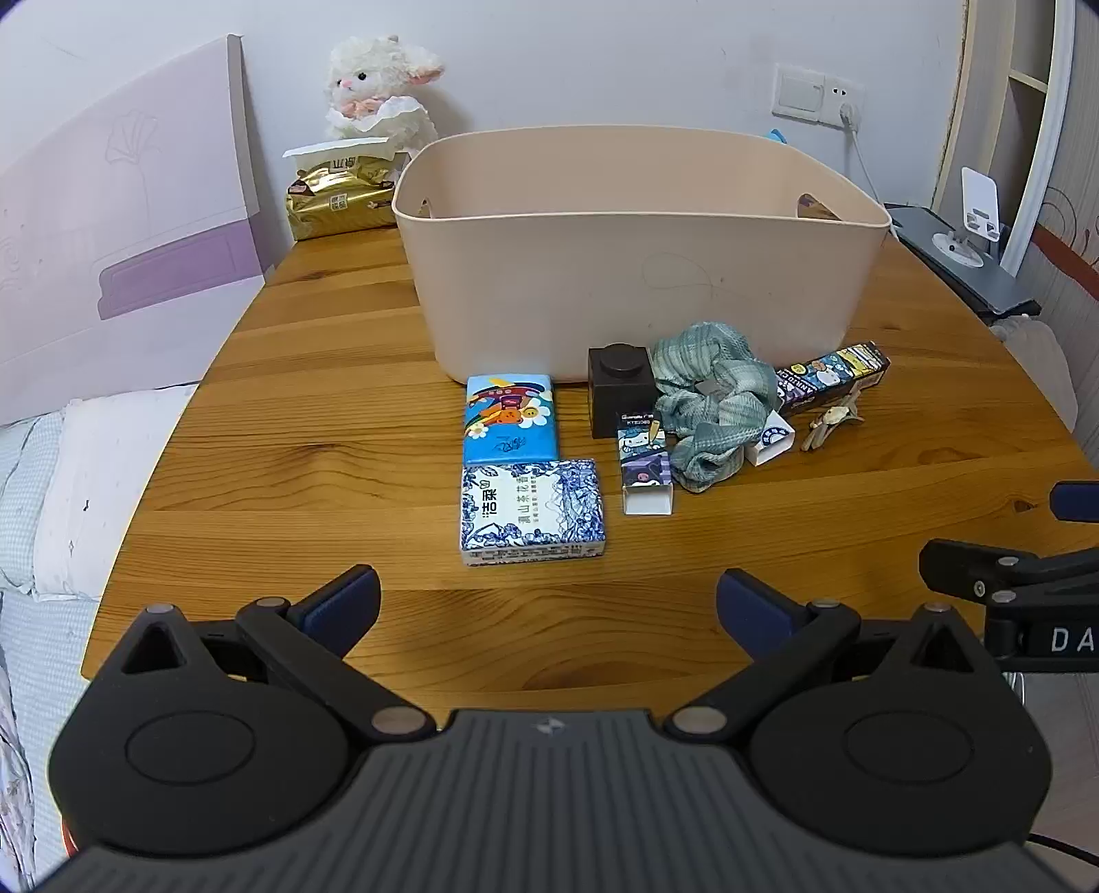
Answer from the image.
Is the gold packet @ (345, 194)'s pixel column index in the image higher than the blue-and-white floral tissue pack @ (524, 510)'s? Answer: no
If the gold packet @ (345, 194) were pushed toward the left edge of the photo, would it get horizontally farther from the blue-and-white floral tissue pack @ (524, 510)? Answer: yes
